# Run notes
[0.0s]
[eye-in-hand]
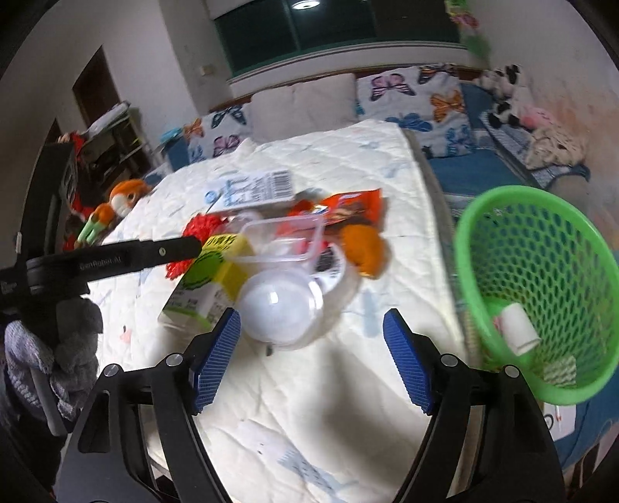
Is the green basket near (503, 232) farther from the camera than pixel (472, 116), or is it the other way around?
Pixel (472, 116).
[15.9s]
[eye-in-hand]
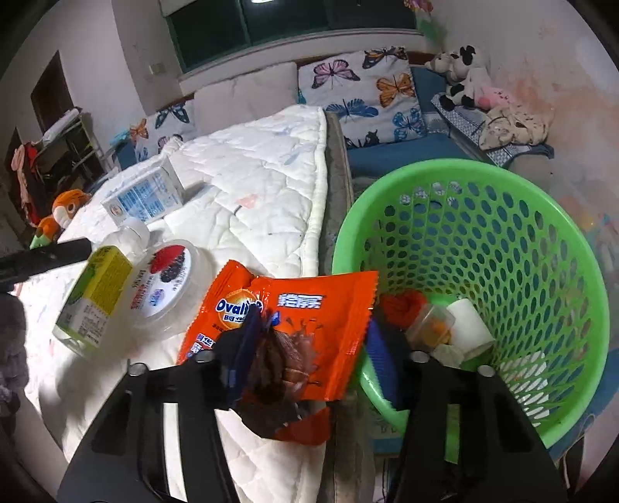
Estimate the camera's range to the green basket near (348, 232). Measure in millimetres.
168 millimeters.
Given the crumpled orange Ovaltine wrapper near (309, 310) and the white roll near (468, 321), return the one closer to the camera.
The crumpled orange Ovaltine wrapper.
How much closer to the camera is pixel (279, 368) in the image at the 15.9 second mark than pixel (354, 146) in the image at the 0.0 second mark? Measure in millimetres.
344 millimeters.
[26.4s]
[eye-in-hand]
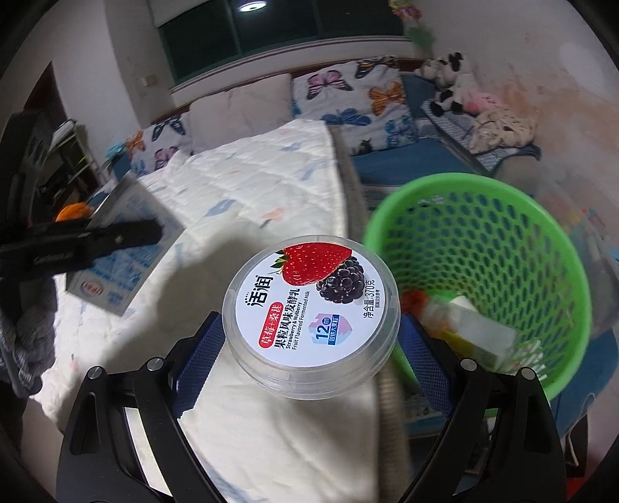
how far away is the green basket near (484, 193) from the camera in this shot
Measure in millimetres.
244 millimeters.
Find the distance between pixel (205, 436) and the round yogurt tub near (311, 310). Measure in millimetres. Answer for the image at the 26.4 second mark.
130 millimeters.
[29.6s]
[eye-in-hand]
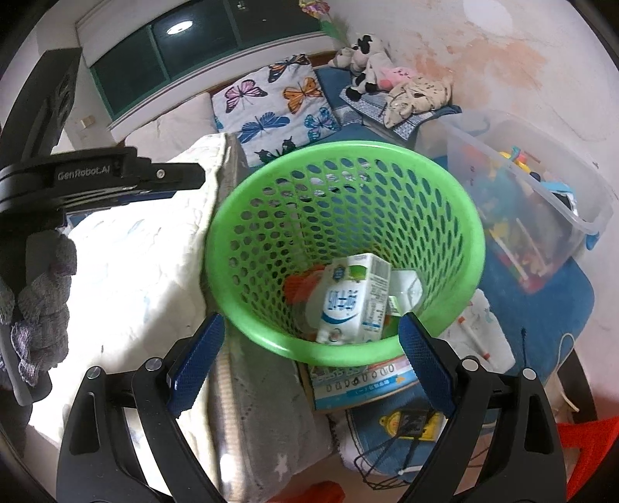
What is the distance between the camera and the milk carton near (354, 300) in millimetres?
244 millimeters.
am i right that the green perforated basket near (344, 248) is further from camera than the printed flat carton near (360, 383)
Yes.
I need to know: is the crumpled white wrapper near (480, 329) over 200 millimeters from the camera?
Yes.
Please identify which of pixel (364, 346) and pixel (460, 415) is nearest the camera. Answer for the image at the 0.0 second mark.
Pixel (460, 415).
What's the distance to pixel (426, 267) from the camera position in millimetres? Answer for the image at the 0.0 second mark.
197 millimeters.
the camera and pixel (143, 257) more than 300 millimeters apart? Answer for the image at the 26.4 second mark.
No.
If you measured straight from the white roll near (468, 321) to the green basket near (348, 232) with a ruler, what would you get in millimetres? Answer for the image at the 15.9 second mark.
256 millimeters.
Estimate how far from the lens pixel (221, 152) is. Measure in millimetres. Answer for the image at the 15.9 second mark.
383 millimeters.
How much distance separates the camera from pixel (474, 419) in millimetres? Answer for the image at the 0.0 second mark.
98 millimeters.
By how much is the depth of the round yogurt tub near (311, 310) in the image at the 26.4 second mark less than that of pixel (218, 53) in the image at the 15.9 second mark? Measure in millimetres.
1297 millimeters.
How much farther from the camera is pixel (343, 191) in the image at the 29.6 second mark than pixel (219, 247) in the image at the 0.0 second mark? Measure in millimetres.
118 millimeters.
